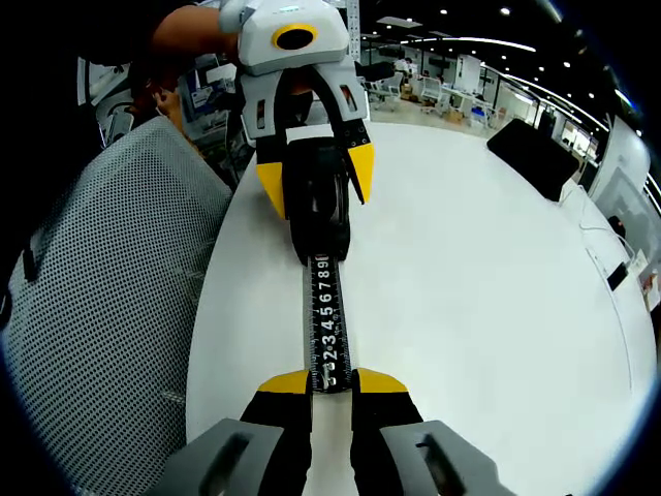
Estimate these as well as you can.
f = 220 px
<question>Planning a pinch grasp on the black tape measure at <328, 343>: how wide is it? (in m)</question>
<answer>about 0.022 meters</answer>
